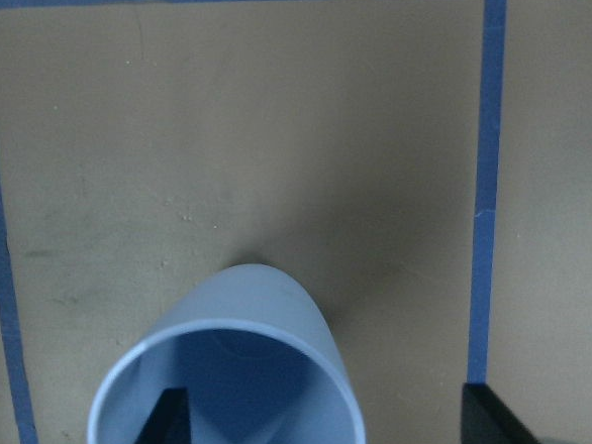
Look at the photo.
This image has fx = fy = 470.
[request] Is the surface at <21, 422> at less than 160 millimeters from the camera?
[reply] no
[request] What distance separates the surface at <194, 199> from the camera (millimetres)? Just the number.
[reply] 223
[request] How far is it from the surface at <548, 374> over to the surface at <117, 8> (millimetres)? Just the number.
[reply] 271
